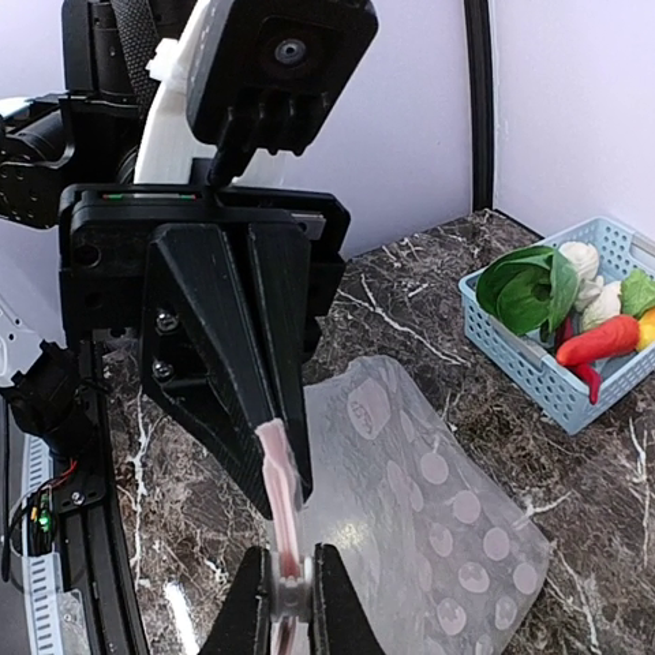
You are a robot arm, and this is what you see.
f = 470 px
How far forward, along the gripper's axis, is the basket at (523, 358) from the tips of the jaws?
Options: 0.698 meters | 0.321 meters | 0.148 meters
0.321 meters

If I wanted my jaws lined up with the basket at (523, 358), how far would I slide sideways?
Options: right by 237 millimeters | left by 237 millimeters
right by 237 millimeters

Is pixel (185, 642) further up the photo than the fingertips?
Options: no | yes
no

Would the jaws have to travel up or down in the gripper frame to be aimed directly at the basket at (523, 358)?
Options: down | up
down

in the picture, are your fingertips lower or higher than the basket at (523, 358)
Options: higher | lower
lower

